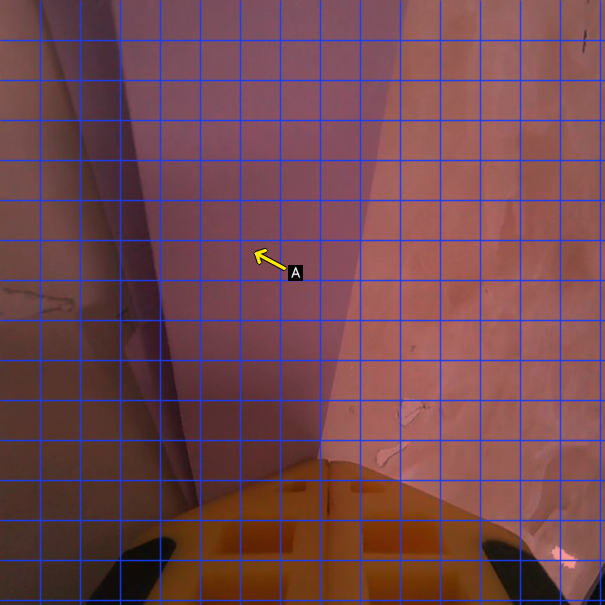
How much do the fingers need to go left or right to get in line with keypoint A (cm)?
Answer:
1.0 left
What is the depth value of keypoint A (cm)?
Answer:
6.8
